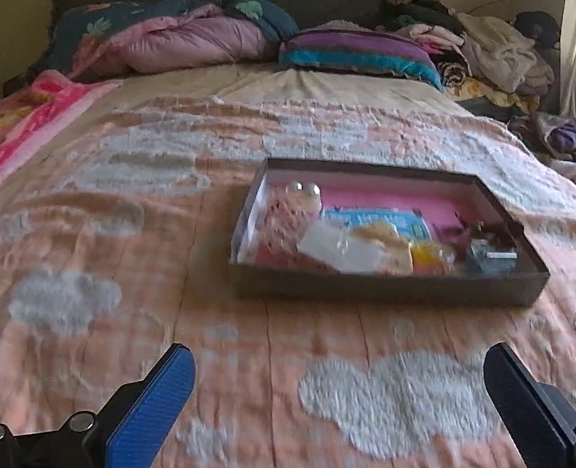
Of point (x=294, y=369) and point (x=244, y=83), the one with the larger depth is point (x=244, y=83).
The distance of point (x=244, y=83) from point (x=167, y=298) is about 859 mm.
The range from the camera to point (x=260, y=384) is 239 mm.
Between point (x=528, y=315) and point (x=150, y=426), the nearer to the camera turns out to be point (x=150, y=426).
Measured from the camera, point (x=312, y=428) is 214 mm away.
